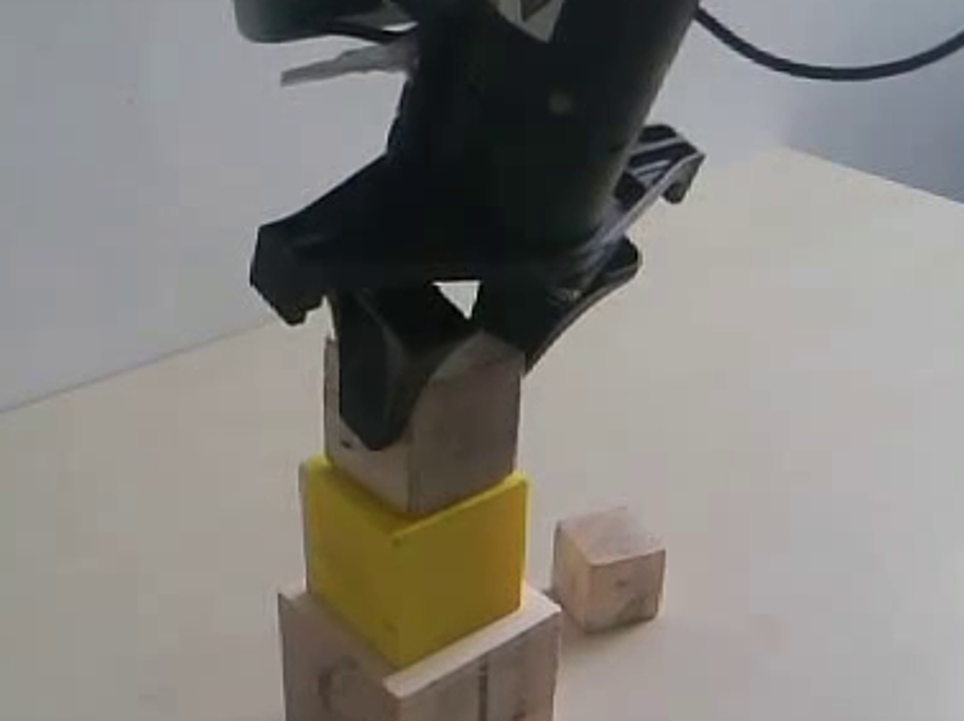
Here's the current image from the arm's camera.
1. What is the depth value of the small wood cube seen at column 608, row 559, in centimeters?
57.0 cm
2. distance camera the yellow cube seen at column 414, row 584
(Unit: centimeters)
43.3 cm
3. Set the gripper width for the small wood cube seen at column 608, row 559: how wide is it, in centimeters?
5.2 cm
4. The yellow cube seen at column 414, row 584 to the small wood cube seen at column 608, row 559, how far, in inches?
6.4 in
